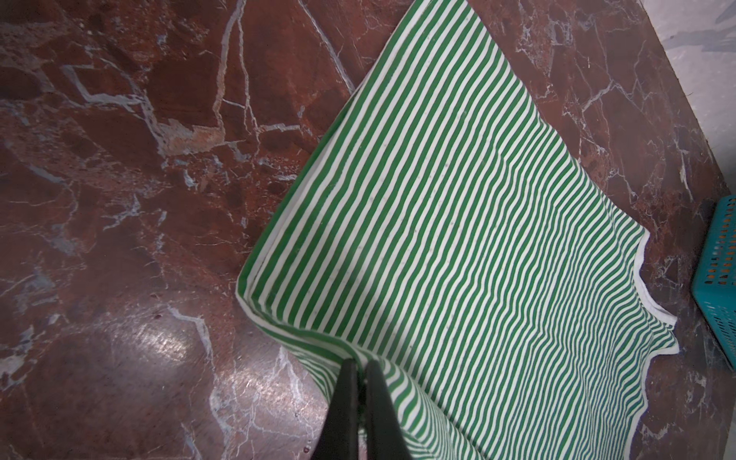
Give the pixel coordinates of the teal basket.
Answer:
(717, 259)

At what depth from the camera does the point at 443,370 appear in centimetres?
21.9

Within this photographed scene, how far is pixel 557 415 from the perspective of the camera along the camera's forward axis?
282 mm

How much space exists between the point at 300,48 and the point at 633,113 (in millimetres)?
444

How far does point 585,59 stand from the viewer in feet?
1.007

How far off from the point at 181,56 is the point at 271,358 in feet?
0.593

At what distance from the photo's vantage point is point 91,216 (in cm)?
13.6

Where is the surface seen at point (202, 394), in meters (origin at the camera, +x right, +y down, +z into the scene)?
(-0.099, 0.093, 0.155)

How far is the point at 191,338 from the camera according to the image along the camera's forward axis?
0.153 metres

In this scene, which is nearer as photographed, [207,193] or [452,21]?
[207,193]

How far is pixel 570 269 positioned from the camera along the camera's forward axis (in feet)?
0.938

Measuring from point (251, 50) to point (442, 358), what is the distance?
0.841ft

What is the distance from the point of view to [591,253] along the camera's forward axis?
0.299 metres

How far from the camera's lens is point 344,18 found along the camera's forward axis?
0.620ft

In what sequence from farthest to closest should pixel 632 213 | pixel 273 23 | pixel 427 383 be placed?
pixel 632 213 > pixel 427 383 > pixel 273 23

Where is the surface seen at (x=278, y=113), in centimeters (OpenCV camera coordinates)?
(-5.9, -7.1, 17.2)

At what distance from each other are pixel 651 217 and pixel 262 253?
524 mm
